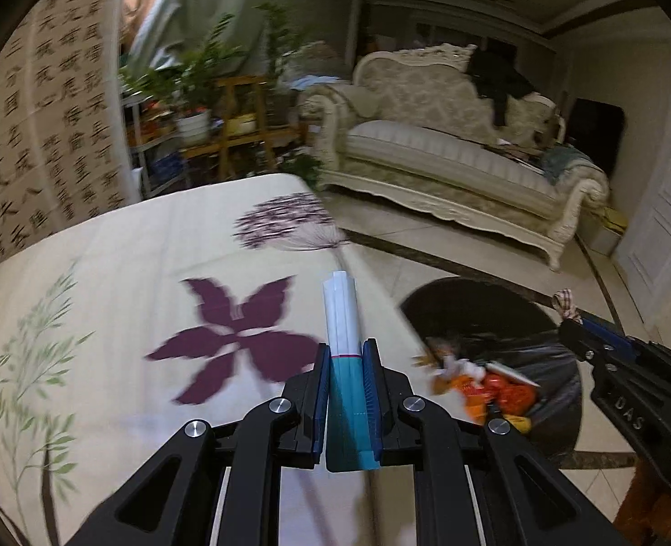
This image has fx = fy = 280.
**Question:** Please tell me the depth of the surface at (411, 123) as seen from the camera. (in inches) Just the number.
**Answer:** 68.2

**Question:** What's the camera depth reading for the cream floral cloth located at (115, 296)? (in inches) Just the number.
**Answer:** 7.9

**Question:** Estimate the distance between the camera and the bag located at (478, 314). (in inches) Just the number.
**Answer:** 15.0

